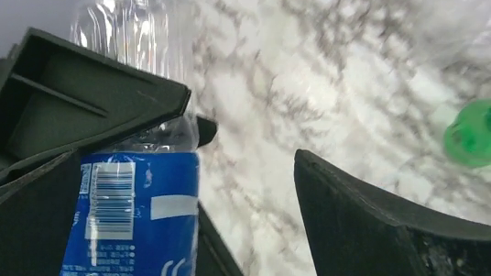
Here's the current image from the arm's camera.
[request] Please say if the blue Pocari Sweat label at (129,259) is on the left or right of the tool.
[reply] left
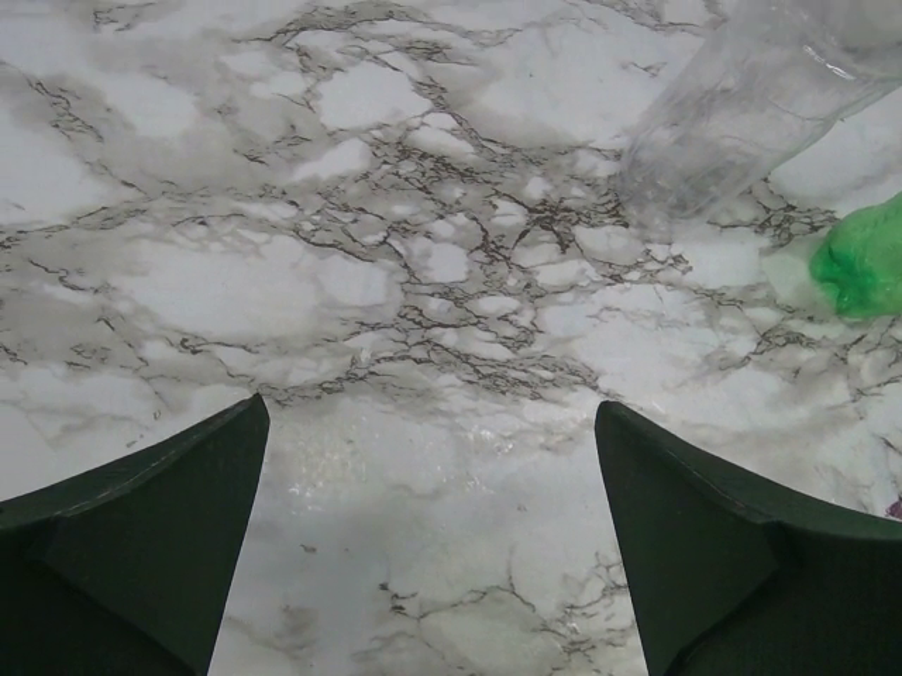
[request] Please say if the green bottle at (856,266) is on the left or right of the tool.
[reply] right
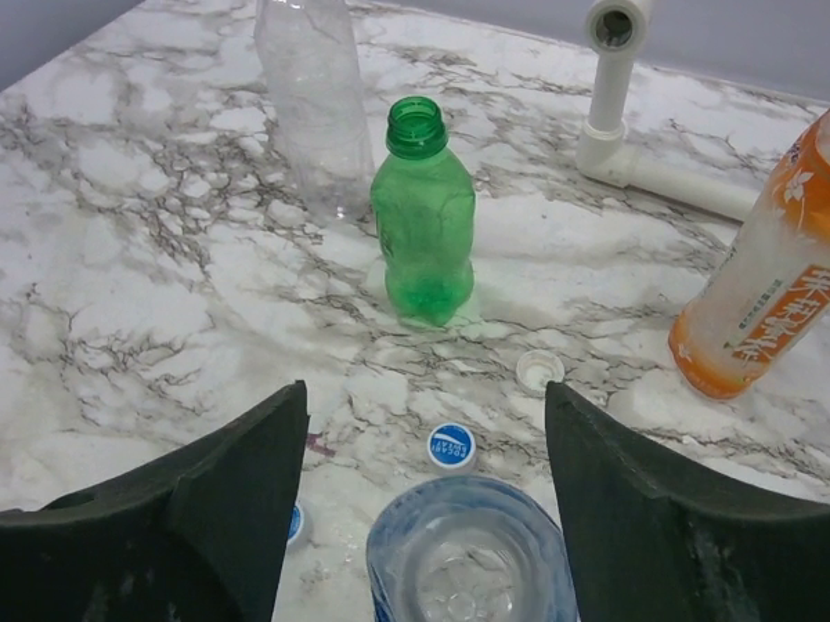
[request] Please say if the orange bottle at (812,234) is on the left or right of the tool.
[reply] right
